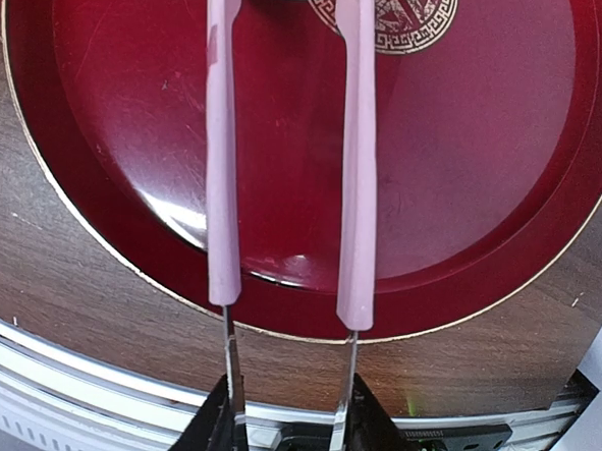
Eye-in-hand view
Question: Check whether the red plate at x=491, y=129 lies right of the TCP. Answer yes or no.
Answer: yes

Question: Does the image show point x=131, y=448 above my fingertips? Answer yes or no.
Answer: no

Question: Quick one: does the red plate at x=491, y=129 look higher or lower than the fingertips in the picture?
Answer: higher

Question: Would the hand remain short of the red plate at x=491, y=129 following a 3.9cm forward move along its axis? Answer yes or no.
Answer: yes

